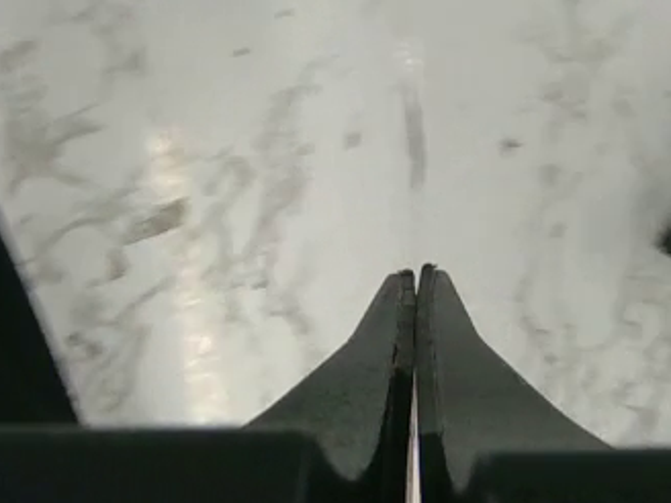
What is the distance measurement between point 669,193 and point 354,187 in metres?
0.206

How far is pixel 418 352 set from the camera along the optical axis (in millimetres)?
112

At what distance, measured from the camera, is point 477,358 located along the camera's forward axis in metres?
0.108

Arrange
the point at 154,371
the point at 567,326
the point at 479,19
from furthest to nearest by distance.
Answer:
1. the point at 567,326
2. the point at 479,19
3. the point at 154,371

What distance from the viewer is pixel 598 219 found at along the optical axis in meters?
0.415

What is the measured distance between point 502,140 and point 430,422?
301mm

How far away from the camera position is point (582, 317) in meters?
0.426

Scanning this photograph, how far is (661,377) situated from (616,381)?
40 mm

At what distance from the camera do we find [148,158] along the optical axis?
0.976 ft

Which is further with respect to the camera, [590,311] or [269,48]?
[590,311]

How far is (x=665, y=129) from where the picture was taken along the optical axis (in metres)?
0.425

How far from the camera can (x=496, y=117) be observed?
14.45 inches

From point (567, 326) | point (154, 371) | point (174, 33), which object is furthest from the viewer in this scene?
point (567, 326)

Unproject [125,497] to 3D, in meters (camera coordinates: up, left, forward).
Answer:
(-0.010, 0.009, 0.036)

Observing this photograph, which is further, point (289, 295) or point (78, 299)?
point (289, 295)

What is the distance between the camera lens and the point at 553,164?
1.283ft

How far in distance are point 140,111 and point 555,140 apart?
203mm

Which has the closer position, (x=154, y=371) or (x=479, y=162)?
(x=154, y=371)

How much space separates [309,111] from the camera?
0.323 meters

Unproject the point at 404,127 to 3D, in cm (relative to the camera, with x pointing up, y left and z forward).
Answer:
(5.4, -3.0, 34.5)

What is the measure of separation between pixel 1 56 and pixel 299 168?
0.377 ft

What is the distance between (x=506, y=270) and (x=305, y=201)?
117mm

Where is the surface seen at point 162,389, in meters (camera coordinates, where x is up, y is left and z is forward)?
(-0.052, 0.065, 0.322)
